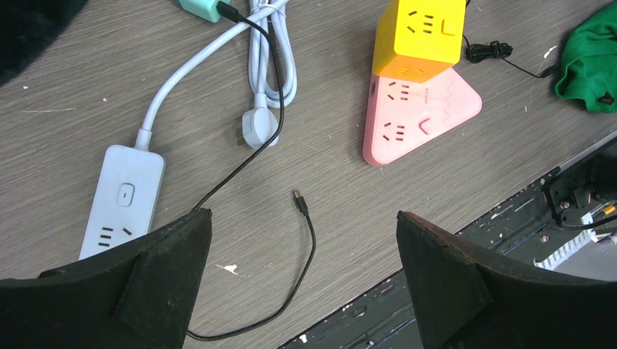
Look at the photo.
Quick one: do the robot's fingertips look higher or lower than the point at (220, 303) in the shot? In the shot, the robot's fingertips appear higher than the point at (220, 303).
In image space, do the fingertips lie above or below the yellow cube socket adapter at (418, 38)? In the photo, the fingertips are below the yellow cube socket adapter at (418, 38).
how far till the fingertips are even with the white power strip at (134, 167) Around 8.5 centimetres forward.
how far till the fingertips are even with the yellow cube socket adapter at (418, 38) Around 17.2 centimetres forward.
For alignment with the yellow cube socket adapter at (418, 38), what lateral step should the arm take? Roughly 9.4 centimetres right.
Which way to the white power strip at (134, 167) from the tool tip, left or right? The answer is left.
